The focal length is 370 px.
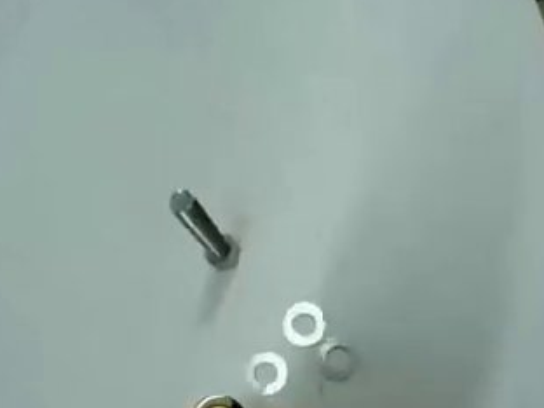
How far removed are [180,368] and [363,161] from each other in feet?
0.465

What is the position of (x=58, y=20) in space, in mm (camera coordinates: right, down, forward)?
(-220, -207, 312)

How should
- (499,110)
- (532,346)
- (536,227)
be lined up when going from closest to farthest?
1. (532,346)
2. (536,227)
3. (499,110)

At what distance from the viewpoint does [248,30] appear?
248 mm

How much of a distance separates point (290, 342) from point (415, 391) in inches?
2.54

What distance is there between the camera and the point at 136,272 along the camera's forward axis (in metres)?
0.184

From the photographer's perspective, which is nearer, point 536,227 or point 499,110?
point 536,227

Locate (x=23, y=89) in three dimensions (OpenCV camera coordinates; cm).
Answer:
(-22.1, -11.3, 26.9)

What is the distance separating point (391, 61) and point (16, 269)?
0.279m

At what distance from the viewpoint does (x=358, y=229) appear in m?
0.179

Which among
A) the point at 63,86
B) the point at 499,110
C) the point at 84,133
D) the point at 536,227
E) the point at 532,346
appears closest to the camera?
the point at 532,346

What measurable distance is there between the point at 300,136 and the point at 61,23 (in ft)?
0.967

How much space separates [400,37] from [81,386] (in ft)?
0.972

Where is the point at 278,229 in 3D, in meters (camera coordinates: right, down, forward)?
(0.003, 0.013, 0.184)

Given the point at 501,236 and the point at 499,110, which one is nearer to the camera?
the point at 501,236

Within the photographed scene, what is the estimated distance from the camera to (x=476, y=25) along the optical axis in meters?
0.231

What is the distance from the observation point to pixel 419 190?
0.600 feet

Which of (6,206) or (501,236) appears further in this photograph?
(6,206)

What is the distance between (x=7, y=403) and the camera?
0.158 m

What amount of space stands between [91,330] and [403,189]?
0.183 meters

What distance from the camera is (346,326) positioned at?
160mm

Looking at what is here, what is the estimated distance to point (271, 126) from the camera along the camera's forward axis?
0.688ft

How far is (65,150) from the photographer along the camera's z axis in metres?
0.227
